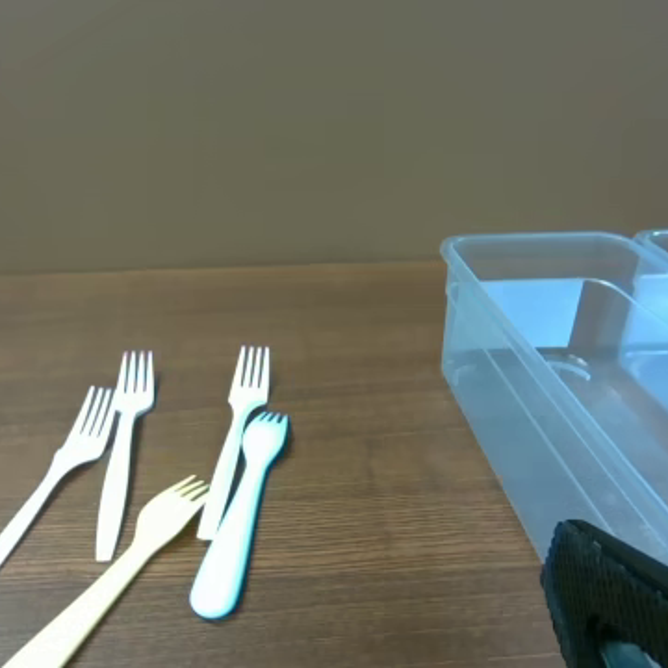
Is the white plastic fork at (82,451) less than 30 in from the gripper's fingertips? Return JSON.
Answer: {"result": true}
